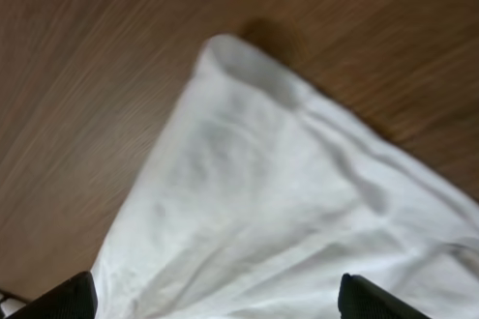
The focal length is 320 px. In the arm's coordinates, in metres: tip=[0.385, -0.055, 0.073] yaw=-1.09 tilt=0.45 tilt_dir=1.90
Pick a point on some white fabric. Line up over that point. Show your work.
White fabric: at (278, 203)
Spot straight below the gripper: (293, 189)
Offset right in the picture ≈ -0.007 m
Offset up in the picture ≈ -0.010 m
Picture right, in the arm's axes = (cos(yaw), sin(yaw)) = (cos(-1.09), sin(-1.09)) = (0.462, -0.887)
Picture up, in the arm's axes = (-sin(yaw), cos(yaw)) = (0.887, 0.462)
Move = offset right × picture right + offset up × picture up = -0.007 × (0.462, -0.887) + (-0.010) × (0.887, 0.462) = (-0.012, 0.002) m
Goal = tip + move = (0.385, -0.055) + (-0.012, 0.002) = (0.373, -0.053) m
Length of the move = √((-0.012)² + 0.002²) = 0.012 m
Already lined up (within 0.02 m)? 0.012 < 0.02, so yes
